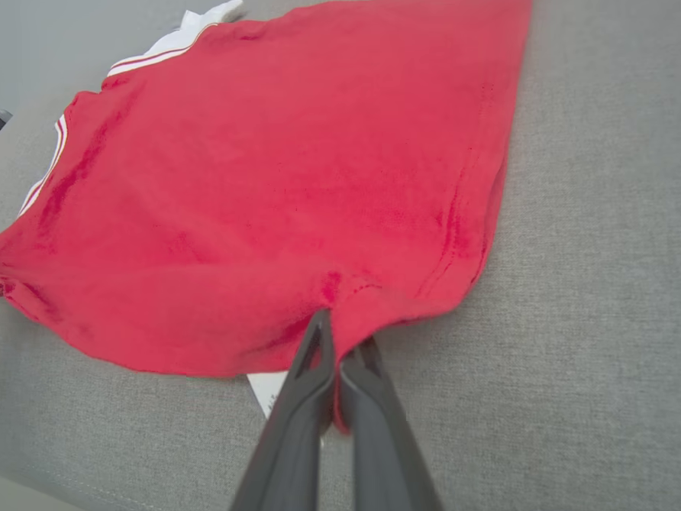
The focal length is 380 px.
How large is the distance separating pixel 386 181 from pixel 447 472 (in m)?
0.14

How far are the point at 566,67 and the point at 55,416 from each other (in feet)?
1.17

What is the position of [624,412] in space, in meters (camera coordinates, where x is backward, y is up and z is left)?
(-0.129, -0.055, -0.100)

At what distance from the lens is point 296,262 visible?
0.611 ft

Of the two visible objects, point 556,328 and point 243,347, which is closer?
point 556,328

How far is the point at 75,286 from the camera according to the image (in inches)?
8.96

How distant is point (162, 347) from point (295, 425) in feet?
0.52

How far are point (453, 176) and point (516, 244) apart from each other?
0.04 m

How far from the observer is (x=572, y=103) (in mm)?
189

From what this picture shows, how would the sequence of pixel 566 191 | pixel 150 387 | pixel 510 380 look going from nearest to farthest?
1. pixel 510 380
2. pixel 566 191
3. pixel 150 387

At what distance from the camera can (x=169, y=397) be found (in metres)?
0.20

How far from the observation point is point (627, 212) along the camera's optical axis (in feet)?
0.51

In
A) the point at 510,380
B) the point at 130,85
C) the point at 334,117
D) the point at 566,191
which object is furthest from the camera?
the point at 130,85

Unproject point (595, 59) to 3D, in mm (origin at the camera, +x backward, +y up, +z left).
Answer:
(-197, 99, -129)

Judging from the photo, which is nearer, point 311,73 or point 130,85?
point 311,73

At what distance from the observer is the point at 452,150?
0.644 ft

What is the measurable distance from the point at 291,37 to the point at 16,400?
1.103 ft

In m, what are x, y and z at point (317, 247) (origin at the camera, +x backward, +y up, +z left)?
(-0.193, 0.004, 0.012)

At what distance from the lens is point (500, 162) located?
182 millimetres

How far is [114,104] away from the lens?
1.155 feet

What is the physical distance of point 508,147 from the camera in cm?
18.8

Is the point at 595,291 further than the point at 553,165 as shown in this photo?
No

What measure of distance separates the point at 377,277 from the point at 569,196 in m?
0.09
